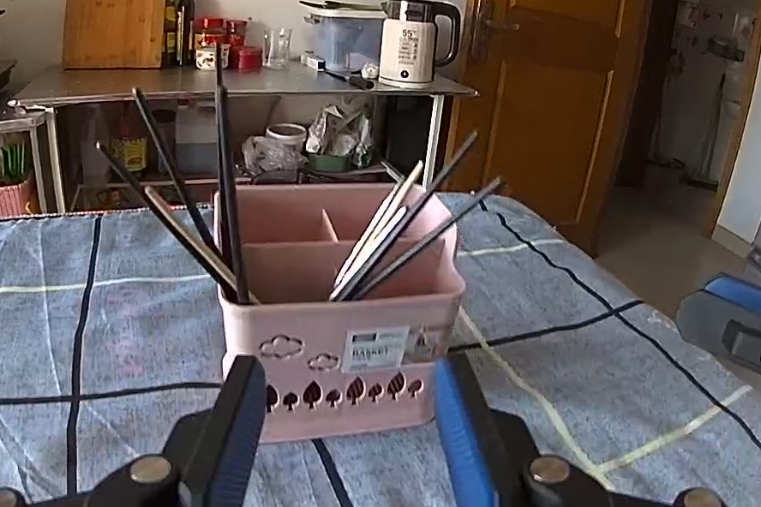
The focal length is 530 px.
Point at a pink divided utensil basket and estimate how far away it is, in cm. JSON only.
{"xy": [342, 365], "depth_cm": 31.6}
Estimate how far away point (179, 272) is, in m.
0.495
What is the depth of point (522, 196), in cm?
179.4
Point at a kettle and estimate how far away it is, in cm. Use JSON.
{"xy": [408, 60], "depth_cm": 131.9}
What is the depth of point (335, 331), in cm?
30.2
